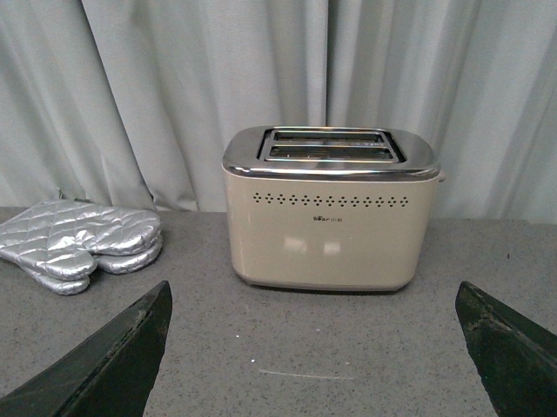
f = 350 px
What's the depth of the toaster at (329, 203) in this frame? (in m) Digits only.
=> 0.384
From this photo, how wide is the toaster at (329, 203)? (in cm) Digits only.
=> 23.4
